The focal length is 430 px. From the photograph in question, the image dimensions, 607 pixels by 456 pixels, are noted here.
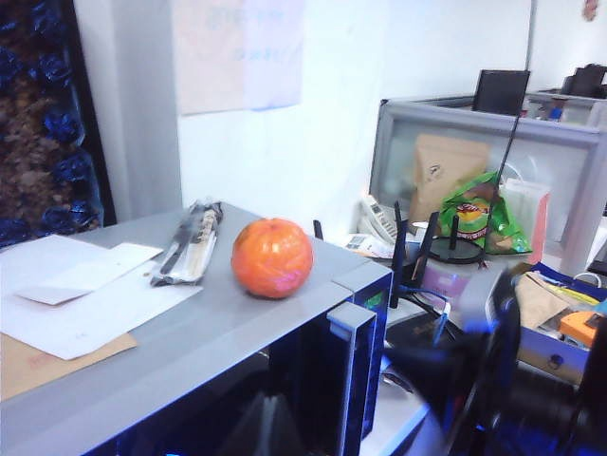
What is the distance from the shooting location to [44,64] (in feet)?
2.072

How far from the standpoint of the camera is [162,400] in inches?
11.14

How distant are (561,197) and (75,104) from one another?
1.047 meters

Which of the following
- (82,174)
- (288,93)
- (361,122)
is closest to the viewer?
(82,174)

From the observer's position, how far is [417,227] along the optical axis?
1042 mm

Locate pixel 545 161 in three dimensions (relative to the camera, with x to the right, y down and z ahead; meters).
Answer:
(0.570, -0.165, 1.053)

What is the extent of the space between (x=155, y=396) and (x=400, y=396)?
481 mm

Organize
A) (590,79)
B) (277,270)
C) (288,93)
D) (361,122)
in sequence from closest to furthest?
1. (277,270)
2. (288,93)
3. (361,122)
4. (590,79)

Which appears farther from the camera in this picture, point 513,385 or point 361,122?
point 361,122

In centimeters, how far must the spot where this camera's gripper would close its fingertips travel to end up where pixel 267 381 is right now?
28.5

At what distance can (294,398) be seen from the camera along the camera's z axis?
0.408m

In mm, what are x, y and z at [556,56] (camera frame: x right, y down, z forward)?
(1391, -980, 2459)

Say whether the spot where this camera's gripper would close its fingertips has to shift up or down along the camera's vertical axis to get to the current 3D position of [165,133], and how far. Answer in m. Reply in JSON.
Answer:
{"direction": "up", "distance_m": 0.202}

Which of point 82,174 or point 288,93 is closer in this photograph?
point 82,174

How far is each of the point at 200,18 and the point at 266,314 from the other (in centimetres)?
52.5

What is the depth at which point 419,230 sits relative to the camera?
1.016 meters

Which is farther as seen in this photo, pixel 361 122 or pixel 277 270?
pixel 361 122

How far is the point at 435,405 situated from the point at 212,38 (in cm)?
63.4

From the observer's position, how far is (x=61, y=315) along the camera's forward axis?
35.8 cm

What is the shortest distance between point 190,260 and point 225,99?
1.330ft

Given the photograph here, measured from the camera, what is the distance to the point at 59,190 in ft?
2.116

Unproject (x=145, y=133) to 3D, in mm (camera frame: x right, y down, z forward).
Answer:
(-301, -173, 785)

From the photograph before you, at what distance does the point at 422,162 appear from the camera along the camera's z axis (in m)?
1.169

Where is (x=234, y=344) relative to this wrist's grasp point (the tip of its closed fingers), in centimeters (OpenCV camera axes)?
(-5.2, 5.4, 24.8)

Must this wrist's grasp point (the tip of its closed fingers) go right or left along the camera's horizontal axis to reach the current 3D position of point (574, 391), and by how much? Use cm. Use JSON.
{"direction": "right", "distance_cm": 20.2}

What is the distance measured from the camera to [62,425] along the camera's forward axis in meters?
0.258

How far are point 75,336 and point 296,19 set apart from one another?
0.712 metres
